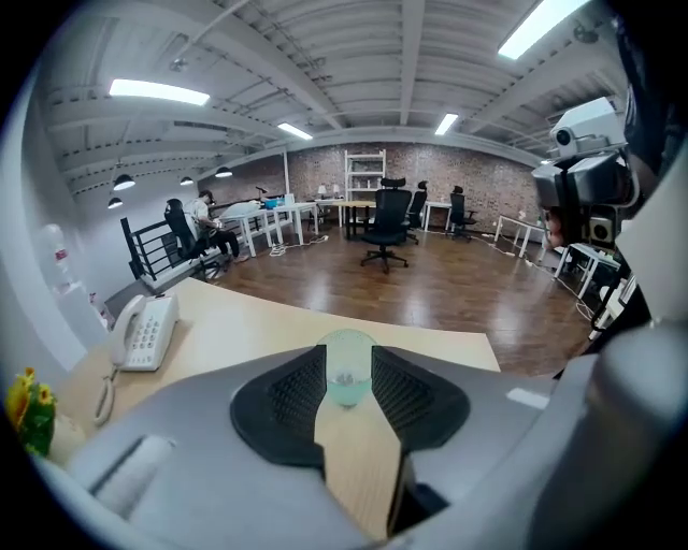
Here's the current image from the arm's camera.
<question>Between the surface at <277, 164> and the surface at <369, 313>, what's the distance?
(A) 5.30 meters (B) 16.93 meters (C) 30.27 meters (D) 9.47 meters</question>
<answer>(A) 5.30 meters</answer>
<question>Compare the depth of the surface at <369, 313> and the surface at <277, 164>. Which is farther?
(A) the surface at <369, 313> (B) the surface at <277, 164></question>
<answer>(B) the surface at <277, 164></answer>
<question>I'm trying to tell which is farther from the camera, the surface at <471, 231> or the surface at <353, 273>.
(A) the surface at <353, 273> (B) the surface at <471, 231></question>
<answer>(B) the surface at <471, 231></answer>
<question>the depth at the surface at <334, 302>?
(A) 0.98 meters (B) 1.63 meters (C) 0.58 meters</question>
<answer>(B) 1.63 meters</answer>
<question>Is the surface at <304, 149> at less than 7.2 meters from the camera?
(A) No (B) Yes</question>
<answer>(B) Yes</answer>
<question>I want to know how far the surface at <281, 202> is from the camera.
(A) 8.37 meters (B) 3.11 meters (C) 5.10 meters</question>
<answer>(B) 3.11 meters</answer>
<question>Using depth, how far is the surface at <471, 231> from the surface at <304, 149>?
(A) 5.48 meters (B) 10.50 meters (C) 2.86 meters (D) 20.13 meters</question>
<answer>(A) 5.48 meters</answer>
